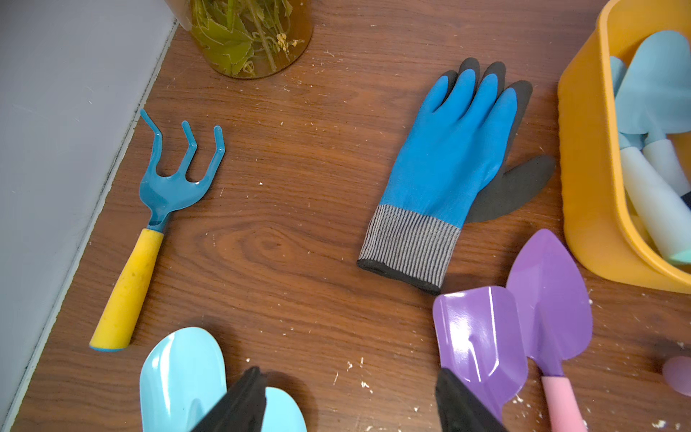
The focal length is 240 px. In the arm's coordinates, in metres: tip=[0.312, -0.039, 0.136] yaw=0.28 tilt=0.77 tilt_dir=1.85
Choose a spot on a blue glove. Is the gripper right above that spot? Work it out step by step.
Blue glove: at (450, 161)
Where the gripper would land: (346, 337)
Error right in the image ≈ 0.103 m
Error up in the image ≈ 0.151 m
Image right, in the arm's axes = (cos(yaw), sin(yaw)) = (cos(0.28), sin(0.28)) = (0.961, 0.276)
Image up, in the arm's axes = (-sin(yaw), cos(yaw)) = (-0.276, 0.961)
Move = error right × image right + error up × image up = 0.103 × (0.961, 0.276) + 0.151 × (-0.276, 0.961) = (0.057, 0.174) m
Goal = tip + move = (0.312, -0.039) + (0.057, 0.174) = (0.369, 0.135) m
Length of the move = √(0.057² + 0.174²) = 0.183 m
Lined up (within 0.02 m)? 0.183 ≥ 0.02, so no
